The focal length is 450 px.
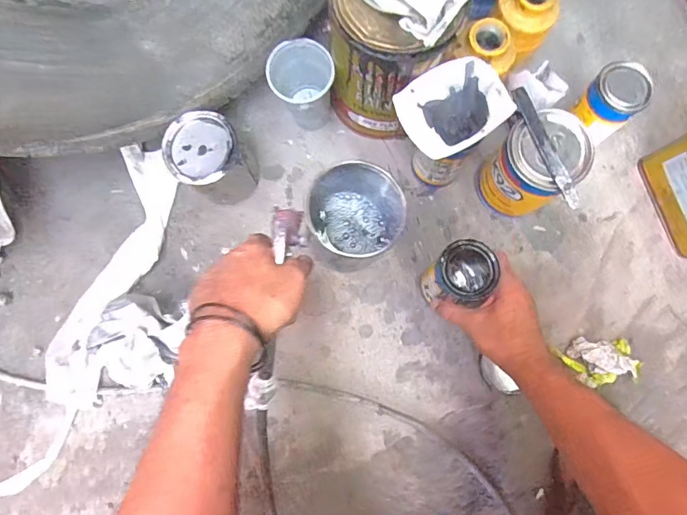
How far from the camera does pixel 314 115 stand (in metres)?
0.684

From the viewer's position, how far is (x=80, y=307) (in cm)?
65.1

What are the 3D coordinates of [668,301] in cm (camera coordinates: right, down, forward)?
(47.5, 6.4, 65.5)

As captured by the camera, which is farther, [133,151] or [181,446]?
[133,151]

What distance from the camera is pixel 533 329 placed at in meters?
0.493

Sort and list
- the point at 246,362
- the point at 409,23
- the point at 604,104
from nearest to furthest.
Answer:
the point at 246,362
the point at 409,23
the point at 604,104

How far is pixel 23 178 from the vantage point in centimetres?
67.5

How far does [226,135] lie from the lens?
1.928 feet

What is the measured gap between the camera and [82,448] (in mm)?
626

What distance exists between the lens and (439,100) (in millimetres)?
549

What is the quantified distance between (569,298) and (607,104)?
26.8 cm

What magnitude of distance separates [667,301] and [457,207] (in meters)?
0.333

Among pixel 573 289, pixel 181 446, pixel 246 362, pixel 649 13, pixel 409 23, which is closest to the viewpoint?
pixel 181 446

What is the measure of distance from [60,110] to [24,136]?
0.050 m

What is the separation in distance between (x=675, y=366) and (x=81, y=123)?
856 mm

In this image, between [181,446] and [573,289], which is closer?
[181,446]

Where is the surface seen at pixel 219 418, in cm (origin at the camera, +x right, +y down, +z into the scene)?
(-7.6, 9.9, 27.7)

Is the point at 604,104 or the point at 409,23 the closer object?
the point at 409,23

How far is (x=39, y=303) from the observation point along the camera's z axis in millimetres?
670

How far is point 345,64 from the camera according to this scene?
0.555m

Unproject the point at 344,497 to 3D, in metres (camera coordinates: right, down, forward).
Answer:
(0.002, 0.321, 0.603)

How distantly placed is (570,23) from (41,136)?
0.803 m

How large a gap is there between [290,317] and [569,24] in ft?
2.368
